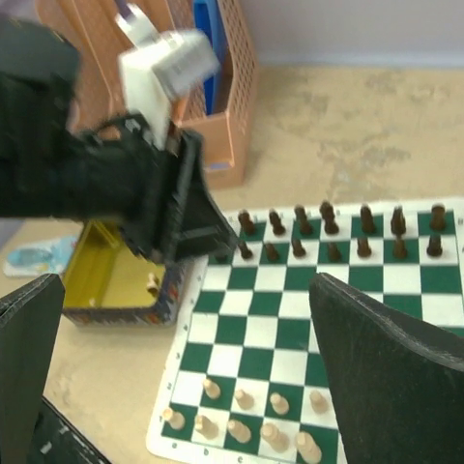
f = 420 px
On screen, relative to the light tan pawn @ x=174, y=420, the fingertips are higher.
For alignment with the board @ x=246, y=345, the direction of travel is right.
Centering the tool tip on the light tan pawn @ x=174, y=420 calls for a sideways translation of 1.5 centimeters left.
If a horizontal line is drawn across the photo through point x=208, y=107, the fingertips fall below it.
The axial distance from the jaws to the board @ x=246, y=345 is 12.4 centimeters.
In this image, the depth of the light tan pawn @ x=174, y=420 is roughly 44.5 centimeters.
